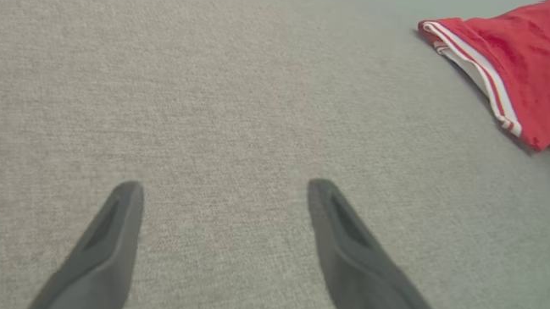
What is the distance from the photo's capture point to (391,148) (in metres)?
0.267

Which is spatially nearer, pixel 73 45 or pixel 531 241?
pixel 73 45

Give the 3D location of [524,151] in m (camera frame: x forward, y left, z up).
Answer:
(0.380, -0.213, 0.003)

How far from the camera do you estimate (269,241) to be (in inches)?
6.95

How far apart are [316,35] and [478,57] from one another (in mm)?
193

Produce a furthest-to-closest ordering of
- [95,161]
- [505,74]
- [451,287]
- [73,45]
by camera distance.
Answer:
[505,74] > [451,287] > [73,45] > [95,161]

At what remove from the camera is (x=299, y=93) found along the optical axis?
0.255 metres

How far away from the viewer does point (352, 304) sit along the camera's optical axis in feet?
0.260

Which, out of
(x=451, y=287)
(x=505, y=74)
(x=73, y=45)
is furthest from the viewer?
(x=505, y=74)

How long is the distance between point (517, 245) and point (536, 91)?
0.192 meters

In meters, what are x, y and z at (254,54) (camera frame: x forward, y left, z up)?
(0.261, 0.013, 0.063)

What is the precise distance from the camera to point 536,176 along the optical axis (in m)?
0.362

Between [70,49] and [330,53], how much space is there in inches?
7.35

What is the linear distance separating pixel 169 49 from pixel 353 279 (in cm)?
17.9

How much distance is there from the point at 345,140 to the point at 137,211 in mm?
168

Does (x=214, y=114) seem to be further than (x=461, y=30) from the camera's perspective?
No

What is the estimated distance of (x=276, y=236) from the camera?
18.0 cm

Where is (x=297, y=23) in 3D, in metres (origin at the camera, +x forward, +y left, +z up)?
(0.325, -0.018, 0.102)

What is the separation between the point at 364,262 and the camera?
8.0cm

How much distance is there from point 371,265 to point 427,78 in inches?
12.98

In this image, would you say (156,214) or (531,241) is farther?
(531,241)

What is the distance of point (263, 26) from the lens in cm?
29.2

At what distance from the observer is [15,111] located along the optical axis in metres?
0.153
